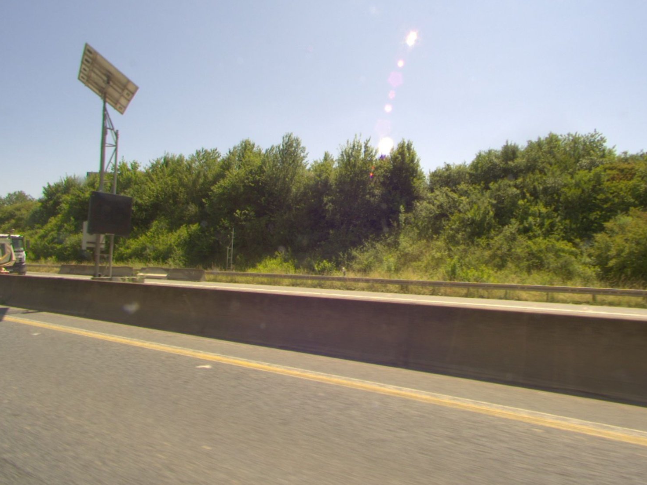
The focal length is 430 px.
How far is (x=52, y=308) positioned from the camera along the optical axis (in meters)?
11.1

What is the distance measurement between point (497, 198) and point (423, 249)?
693cm

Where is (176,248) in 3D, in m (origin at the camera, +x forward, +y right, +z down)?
(44.88, -14.93, 0.57)

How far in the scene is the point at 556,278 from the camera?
23998 millimetres

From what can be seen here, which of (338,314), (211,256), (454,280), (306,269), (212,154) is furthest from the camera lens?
(212,154)

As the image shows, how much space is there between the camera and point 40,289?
11881mm

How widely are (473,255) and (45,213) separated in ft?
240

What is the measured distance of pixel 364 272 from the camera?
3178cm

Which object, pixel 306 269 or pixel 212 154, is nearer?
pixel 306 269

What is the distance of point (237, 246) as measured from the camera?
4380 centimetres

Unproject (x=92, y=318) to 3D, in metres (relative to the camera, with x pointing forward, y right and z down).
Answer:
(9.64, -4.99, 1.59)

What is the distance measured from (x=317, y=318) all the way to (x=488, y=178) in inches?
1224

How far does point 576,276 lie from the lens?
23.7m

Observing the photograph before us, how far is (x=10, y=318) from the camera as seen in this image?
9.78 meters

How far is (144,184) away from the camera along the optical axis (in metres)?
55.4

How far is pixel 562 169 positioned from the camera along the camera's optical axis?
1204 inches

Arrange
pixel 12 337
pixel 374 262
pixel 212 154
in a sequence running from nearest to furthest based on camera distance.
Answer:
pixel 12 337 → pixel 374 262 → pixel 212 154

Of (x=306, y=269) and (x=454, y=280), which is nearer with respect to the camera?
(x=454, y=280)

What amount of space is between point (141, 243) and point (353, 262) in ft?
86.8

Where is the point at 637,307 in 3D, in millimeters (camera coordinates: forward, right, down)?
(18422, 13937, 2786)

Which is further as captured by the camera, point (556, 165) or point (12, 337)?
point (556, 165)

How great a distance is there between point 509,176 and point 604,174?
7.01m

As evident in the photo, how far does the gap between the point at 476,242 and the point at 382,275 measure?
6.90 m
